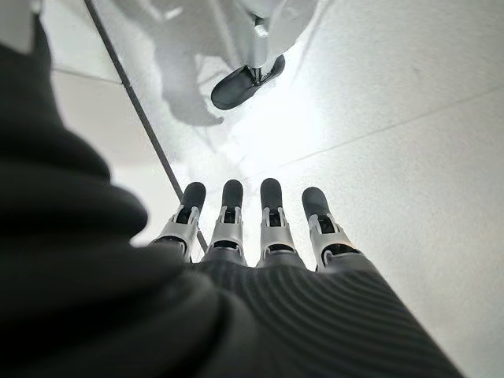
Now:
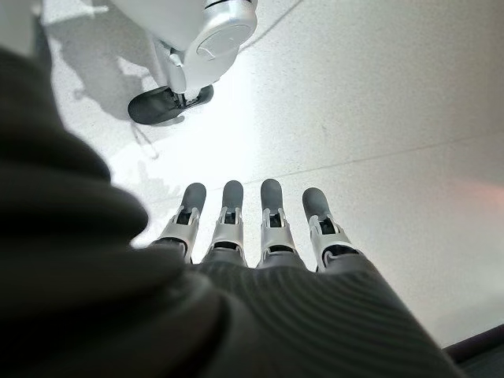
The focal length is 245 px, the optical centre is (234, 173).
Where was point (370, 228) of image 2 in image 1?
[491, 176]
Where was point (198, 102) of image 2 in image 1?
[271, 76]
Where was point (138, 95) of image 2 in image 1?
[218, 83]
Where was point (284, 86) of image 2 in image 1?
[361, 34]
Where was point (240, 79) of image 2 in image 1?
[310, 40]
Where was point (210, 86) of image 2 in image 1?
[282, 56]
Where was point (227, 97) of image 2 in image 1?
[299, 62]
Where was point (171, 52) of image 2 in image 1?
[256, 23]
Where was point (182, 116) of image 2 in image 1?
[257, 93]
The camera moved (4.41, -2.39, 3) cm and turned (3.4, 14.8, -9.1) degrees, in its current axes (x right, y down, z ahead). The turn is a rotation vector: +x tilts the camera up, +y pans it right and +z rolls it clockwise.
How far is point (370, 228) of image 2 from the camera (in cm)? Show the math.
In image 1: (491, 176)
Lens distortion: too large to triangulate
Estimated depth ≈ 69.3 cm
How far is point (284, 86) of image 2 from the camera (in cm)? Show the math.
In image 1: (361, 34)
Lens distortion: too large to triangulate
Estimated depth ≈ 57.5 cm
